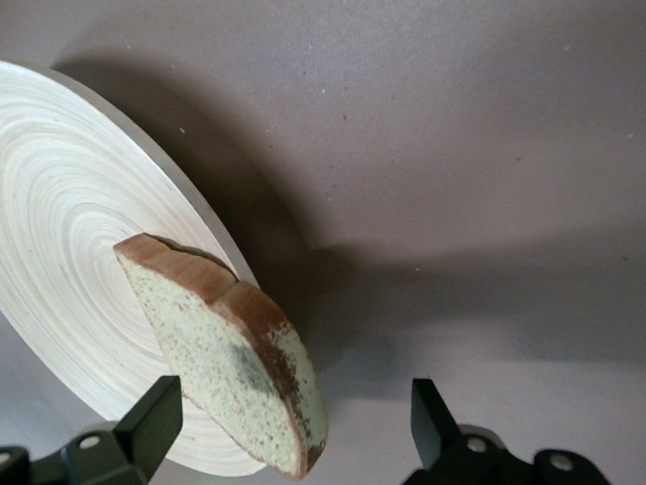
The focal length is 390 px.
The sideways direction that takes the gripper away from the plate at pixel column 71, row 254 is right.
Relative to the gripper, the bread at pixel column 226, row 348 is on the left.
toward the plate at pixel column 71, row 254, the camera-relative depth direction for the bread at pixel column 226, row 348: farther
Toward the plate at pixel column 71, row 254, the bread at pixel column 226, row 348 must move in the image in this vertical direction: up.
